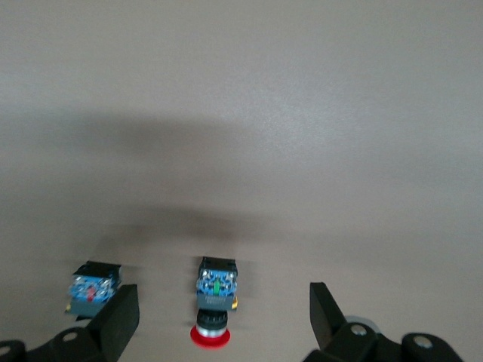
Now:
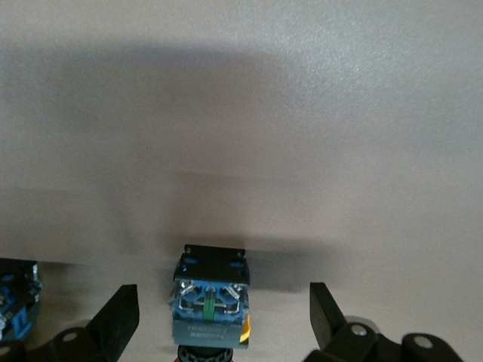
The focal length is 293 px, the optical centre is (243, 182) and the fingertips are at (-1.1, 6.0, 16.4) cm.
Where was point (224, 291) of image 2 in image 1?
[225, 277]
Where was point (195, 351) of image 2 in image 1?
[208, 313]
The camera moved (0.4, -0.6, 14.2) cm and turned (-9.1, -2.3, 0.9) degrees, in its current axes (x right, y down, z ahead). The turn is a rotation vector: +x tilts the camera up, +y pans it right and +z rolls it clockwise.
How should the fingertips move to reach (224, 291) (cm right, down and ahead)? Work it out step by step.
In image 1: (225, 277)
Lens distortion: small
Corrected for the turn = (225, 277) rotated by (9.1, 2.3, -0.9) degrees = (238, 228)
Shift in y = 228 - 291 = -63 px
Pixels from centre = 228 - 182 = 46 px
Depth = (focal length * move down - pixels from centre * move ahead) / shift = (293 * (-0.6) - 46 * 14.2) / (-63) = (-175.8 - 653.2) / (-63) = -829 / (-63) = 13.2 cm
Right of the camera = (x - centre x) * depth / focal length = (224 - 243) * 13.2 / 293 = -0.9 cm
Down from the camera = (y - centre y) * depth / focal length = (291 - 182) * 13.2 / 293 = 4.9 cm
From the fingertips = (right, down, depth) - fingertips = (-0.9, 4.9, 13.2) - (-1.1, 6.0, 16.4) = (0.2, -1.1, -3.2) cm
Between the fingers? maybe
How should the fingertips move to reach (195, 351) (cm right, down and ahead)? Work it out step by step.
In image 1: (208, 313)
Lens distortion: small
Corrected for the turn = (208, 313) rotated by (9.1, 2.3, -0.9) degrees = (223, 260)
Shift in y = 260 - 351 = -91 px
Pixels from centre = 260 - 182 = 78 px
Depth = (focal length * move down - pixels from centre * move ahead) / shift = (293 * (-0.6) - 78 * 14.2) / (-91) = (-175.8 - 1107.6) / (-91) = -1283.4 / (-91) = 14.1 cm
Right of the camera = (x - centre x) * depth / focal length = (195 - 243) * 14.1 / 293 = -2.3 cm
Down from the camera = (y - centre y) * depth / focal length = (351 - 182) * 14.1 / 293 = 8.1 cm
From the fingertips = (right, down, depth) - fingertips = (-2.3, 8.1, 14.1) - (-1.1, 6.0, 16.4) = (-1.2, 2.1, -2.3) cm
Between the fingers? no
